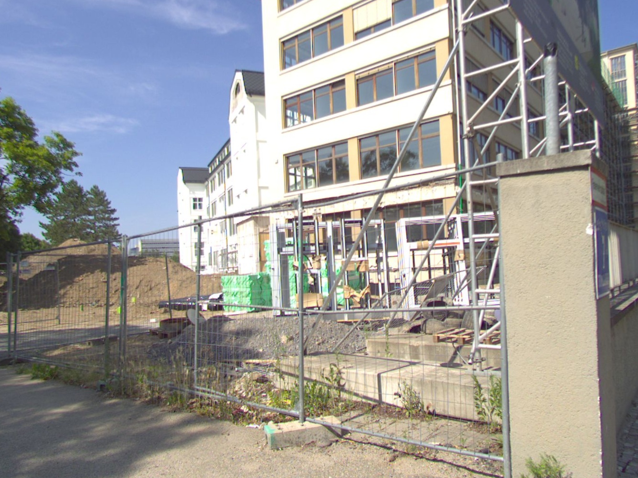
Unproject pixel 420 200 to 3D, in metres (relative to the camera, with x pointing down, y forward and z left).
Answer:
(-1.96, 25.44, -5.37)

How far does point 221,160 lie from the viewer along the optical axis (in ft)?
239

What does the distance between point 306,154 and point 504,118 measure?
91.7ft

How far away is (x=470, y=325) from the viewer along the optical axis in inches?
267

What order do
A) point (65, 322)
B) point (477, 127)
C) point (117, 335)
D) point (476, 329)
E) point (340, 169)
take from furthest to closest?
point (340, 169), point (65, 322), point (117, 335), point (476, 329), point (477, 127)

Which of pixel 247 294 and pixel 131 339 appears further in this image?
pixel 247 294

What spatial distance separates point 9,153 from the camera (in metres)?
21.5

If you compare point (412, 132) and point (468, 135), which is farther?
point (412, 132)

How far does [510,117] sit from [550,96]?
1450mm

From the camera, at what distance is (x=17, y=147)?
22.3 m

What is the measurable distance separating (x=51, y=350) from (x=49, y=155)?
1840 cm

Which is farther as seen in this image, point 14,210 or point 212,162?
point 212,162

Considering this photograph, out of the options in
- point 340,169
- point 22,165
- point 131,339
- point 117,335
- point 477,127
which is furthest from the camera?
point 340,169

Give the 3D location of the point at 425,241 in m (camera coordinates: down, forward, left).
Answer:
(0.07, 11.69, -2.59)

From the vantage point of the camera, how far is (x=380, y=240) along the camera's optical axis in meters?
11.6

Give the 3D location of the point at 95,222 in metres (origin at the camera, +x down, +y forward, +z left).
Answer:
(-2.69, 79.35, 37.31)

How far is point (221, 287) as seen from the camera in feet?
66.4

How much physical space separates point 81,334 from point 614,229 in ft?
47.0

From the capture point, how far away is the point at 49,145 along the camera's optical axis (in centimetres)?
2478

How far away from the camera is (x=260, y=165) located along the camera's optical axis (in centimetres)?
4435

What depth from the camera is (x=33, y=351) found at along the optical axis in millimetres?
10578

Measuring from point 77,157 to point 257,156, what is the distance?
20549 millimetres

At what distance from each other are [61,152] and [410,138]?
1005 inches
